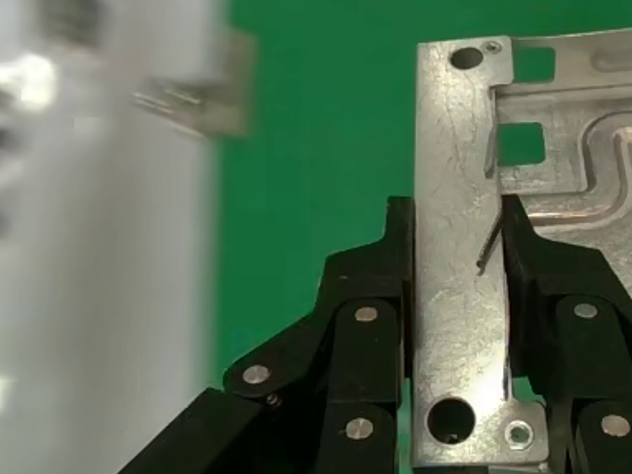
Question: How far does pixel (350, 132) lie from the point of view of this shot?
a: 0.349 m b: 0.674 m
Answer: a: 0.349 m

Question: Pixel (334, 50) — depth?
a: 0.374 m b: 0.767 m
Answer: a: 0.374 m

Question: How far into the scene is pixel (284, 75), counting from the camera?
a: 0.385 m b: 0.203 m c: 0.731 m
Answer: a: 0.385 m

